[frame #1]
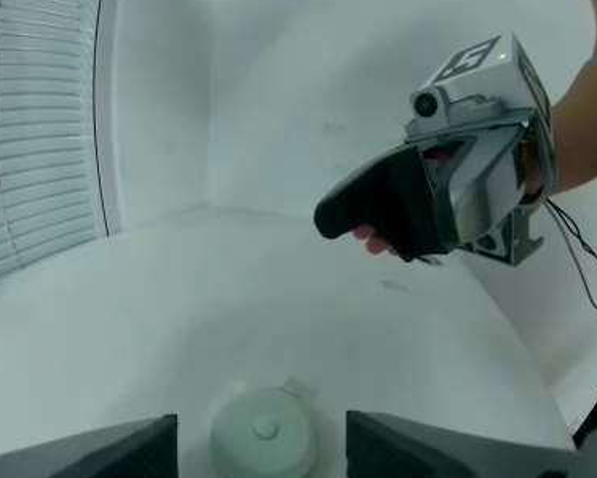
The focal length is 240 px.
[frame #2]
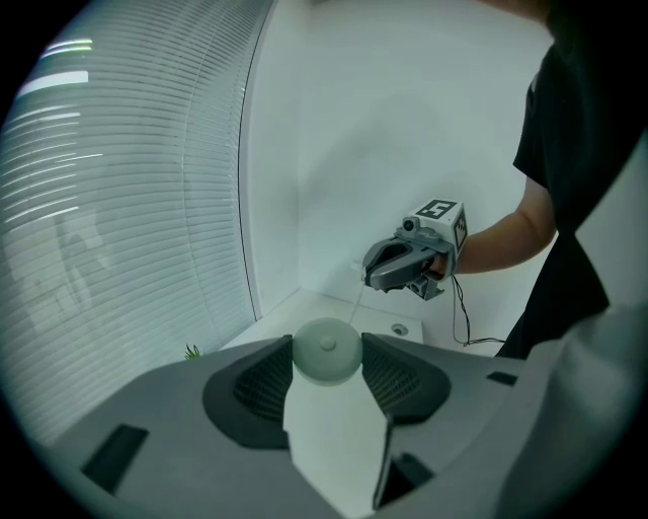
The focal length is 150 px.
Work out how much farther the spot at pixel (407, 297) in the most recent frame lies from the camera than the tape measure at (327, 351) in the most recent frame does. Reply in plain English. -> It's 0.474 m deeper.
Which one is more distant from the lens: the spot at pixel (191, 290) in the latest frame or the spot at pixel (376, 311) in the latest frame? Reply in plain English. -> The spot at pixel (376, 311) in the latest frame is more distant.
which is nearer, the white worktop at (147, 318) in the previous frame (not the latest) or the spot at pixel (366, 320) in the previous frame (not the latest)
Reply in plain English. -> The white worktop at (147, 318) in the previous frame (not the latest) is nearer.
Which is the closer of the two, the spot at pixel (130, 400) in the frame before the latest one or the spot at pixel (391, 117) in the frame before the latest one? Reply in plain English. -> The spot at pixel (130, 400) in the frame before the latest one is closer.
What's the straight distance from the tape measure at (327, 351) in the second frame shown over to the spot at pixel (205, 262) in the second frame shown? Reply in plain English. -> Roughly 0.461 m in a straight line.
